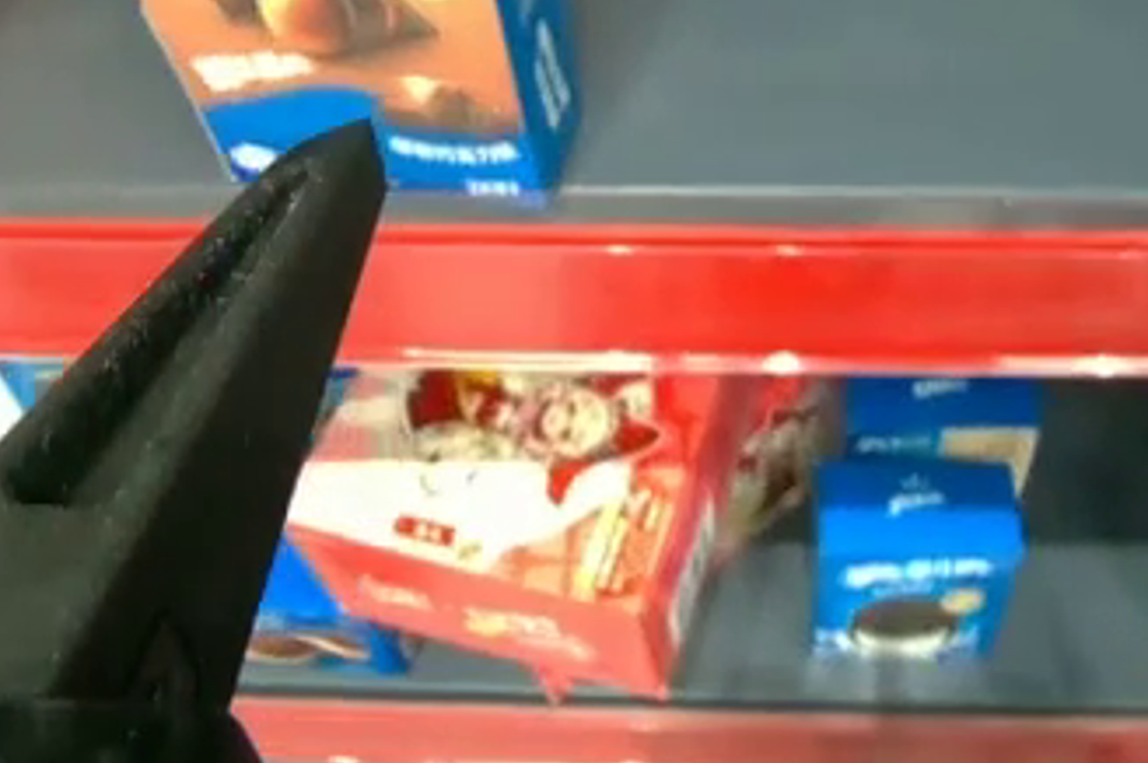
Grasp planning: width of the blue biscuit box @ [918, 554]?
About 97 millimetres.
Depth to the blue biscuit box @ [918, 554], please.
About 545 millimetres.
